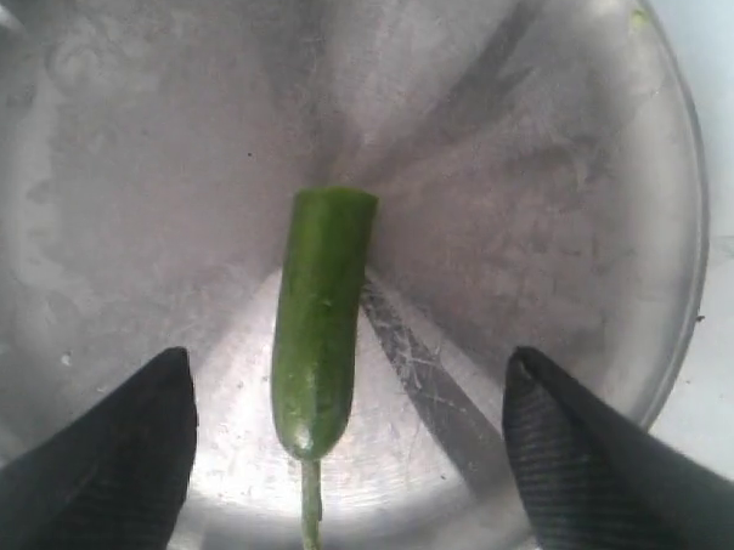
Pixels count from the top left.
Operator: Along the approach direction, how far must the gripper still advance to reach the vegetable @ (314, 355)?
(A) 5 cm
(B) 3 cm
Robot: A
Operator: How far apart sideways are the gripper tips and the vegetable @ (314, 355), and in what direction? A rough figure will do.
Robot: left 1 cm
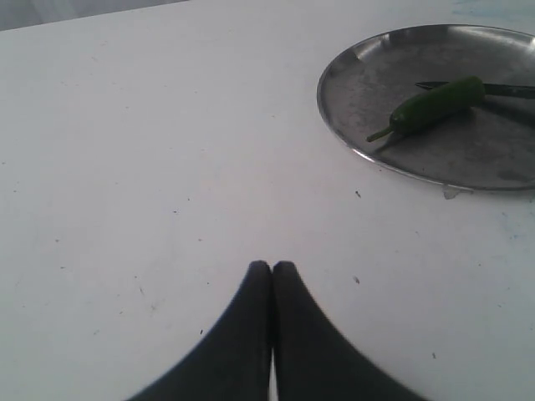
Operator: Along the approach direction, how far must the gripper still advance to reach the plate @ (481, 148)?
(A) 14 cm
(B) 22 cm
(C) 35 cm
(D) 55 cm
Robot: B
Operator: How far apart sideways are the gripper tips and the plate @ (481, 148), and in what direction?
(A) right 17 cm
(B) left 17 cm
Robot: A
